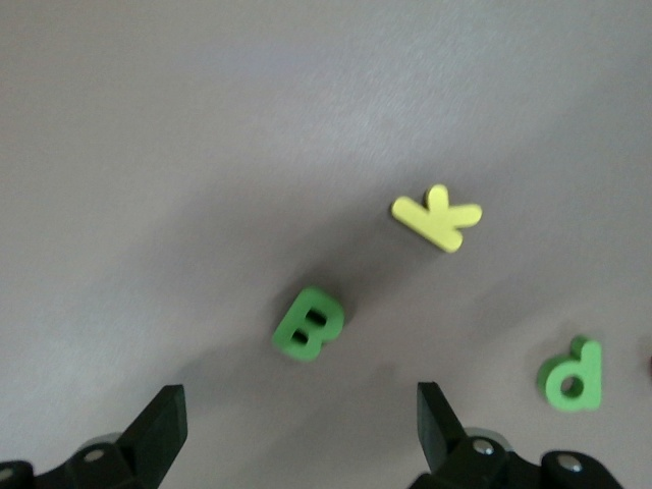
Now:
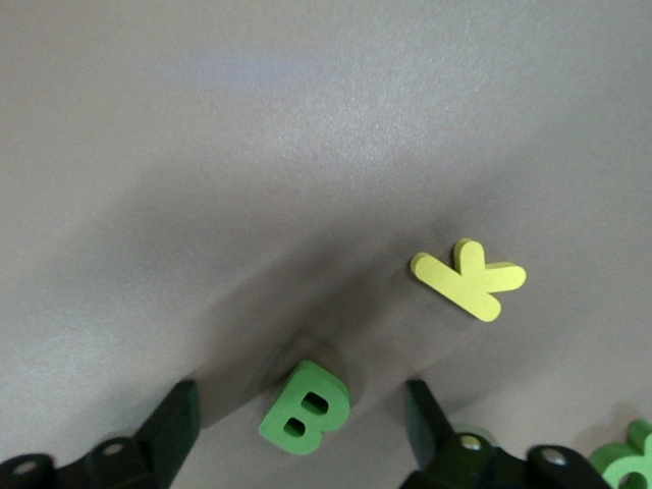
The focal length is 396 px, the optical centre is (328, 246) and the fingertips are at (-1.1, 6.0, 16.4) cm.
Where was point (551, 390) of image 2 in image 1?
[507, 311]
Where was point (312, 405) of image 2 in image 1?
[314, 319]
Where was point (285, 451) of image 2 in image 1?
[292, 360]
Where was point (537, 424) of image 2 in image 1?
[496, 342]
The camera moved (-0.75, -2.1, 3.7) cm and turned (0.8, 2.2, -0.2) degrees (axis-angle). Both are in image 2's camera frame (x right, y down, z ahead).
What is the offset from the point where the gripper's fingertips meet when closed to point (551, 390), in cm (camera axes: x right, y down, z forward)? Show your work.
In image 1: (507, 311)
Lens distortion: small
Without the rotation = (507, 311) rotated by (-0.8, -2.2, 0.2) degrees = (489, 316)
Disparity in y = 316 - 390 = -74 px
Pixels from centre = 316 - 246 = 70 px
Depth = (focal length × move down - pixels from centre × move ahead) / disparity = (396 × (-2.1) - 70 × 3.7) / (-74) = (-831.6 - 259) / (-74) = -1090.6 / (-74) = 14.7 cm
Right of the camera = (x - centre x) × depth / focal length = (551 - 328) × 14.7 / 396 = 8.3 cm
Down from the camera = (y - centre y) × depth / focal length = (390 - 246) × 14.7 / 396 = 5.3 cm
Offset = (right, down, depth) - fingertips = (8.3, 5.3, 14.7) - (-1.1, 6.0, 16.4) = (9.4, -0.7, -1.7) cm
Between the fingers? no
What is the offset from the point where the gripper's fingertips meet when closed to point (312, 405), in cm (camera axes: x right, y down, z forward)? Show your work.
In image 1: (314, 319)
Lens distortion: small
Without the rotation = (314, 319) rotated by (-0.8, -2.2, 0.2) degrees = (298, 325)
Disparity in y = 325 - 405 = -80 px
Pixels from centre = 325 - 246 = 79 px
Depth = (focal length × move down - pixels from centre × move ahead) / disparity = (396 × (-2.1) - 79 × 3.7) / (-80) = (-831.6 - 292.3) / (-80) = -1123.9 / (-80) = 14.0 cm
Right of the camera = (x - centre x) × depth / focal length = (312 - 328) × 14.0 / 396 = -0.6 cm
Down from the camera = (y - centre y) × depth / focal length = (405 - 246) × 14.0 / 396 = 5.6 cm
Offset = (right, down, depth) - fingertips = (-0.6, 5.6, 14.0) - (-1.1, 6.0, 16.4) = (0.5, -0.4, -2.4) cm
Between the fingers? yes
